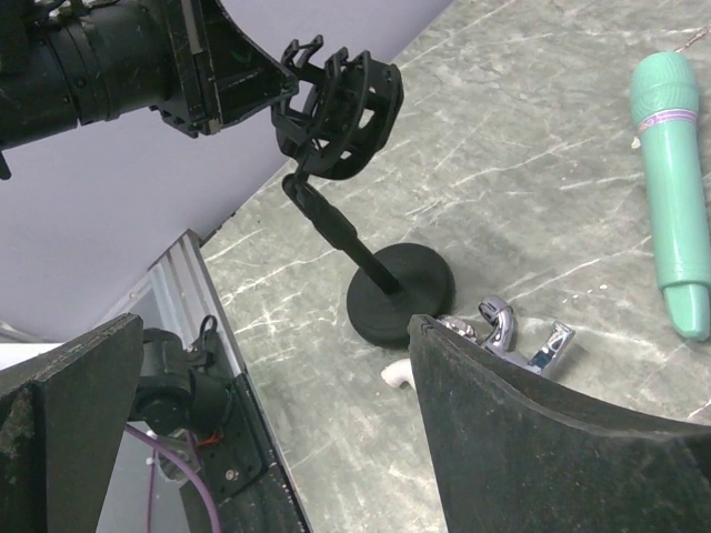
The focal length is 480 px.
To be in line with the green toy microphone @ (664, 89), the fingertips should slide 297 millimetres to the right.
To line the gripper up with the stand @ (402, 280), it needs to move 112 millimetres to the right.
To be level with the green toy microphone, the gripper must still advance 265 millimetres.
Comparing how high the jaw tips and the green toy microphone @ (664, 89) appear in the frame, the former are lower.
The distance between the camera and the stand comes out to 468 millimetres.
